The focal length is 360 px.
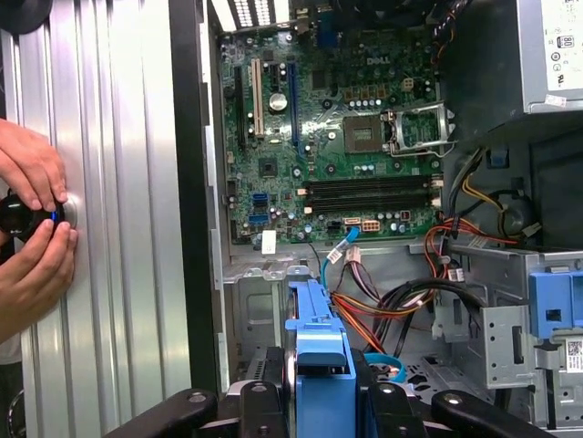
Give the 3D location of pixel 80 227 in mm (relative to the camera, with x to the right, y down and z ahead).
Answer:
(-257, 5, 436)

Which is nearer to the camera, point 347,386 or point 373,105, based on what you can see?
point 347,386

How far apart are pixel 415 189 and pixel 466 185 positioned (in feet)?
0.173

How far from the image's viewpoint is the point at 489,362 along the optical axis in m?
0.263

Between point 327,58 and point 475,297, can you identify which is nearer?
point 475,297

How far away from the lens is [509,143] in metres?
0.388

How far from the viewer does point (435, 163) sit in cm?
40.6

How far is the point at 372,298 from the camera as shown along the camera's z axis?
39.1 cm

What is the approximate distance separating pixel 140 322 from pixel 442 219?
37.3cm

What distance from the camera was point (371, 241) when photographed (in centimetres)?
41.9

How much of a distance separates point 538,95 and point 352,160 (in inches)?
7.33

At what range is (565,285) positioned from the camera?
253mm

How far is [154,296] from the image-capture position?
43.5 centimetres

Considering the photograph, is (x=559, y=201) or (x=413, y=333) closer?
(x=559, y=201)

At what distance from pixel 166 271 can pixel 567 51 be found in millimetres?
436

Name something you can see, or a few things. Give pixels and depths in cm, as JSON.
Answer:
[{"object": "small dark knob", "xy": [18, 217], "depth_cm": 38.9}]

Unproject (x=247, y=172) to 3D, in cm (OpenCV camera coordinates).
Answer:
(-5.0, -5.9, 41.2)

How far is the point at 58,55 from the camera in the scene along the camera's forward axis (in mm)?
435
